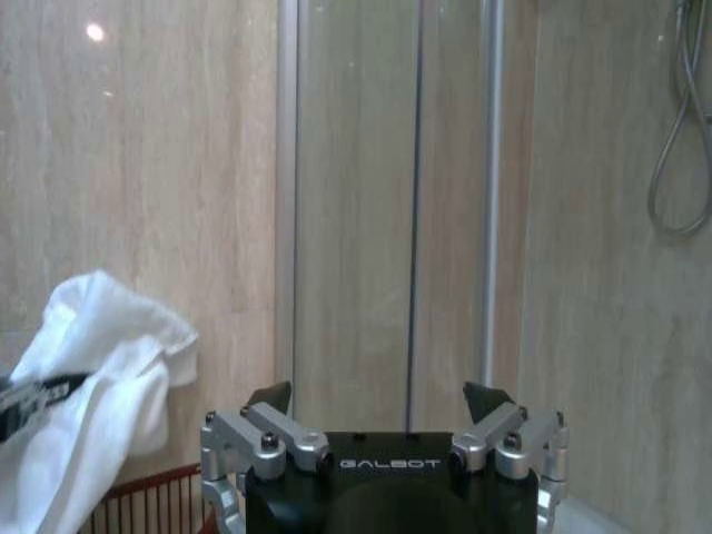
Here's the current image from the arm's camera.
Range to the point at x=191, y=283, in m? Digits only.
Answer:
0.660
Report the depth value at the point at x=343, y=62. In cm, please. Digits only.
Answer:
56.5
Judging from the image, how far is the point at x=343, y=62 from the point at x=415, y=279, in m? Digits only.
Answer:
0.297
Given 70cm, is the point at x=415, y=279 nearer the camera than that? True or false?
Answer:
True.
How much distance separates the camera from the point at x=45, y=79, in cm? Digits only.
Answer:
54.0
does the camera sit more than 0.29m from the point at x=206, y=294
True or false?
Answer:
True.
